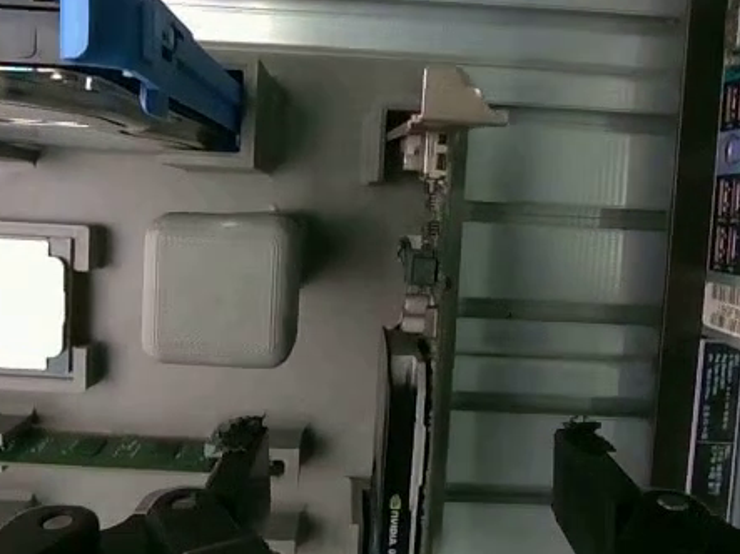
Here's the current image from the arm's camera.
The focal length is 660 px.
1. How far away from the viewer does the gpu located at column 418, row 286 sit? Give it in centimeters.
approx. 20.4 cm
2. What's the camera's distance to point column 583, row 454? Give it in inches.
approx. 5.1 in
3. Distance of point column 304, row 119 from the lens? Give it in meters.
approx. 0.260 m
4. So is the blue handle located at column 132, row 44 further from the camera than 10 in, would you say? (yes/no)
no
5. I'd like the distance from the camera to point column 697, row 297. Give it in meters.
approx. 0.256 m
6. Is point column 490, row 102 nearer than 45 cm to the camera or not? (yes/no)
yes
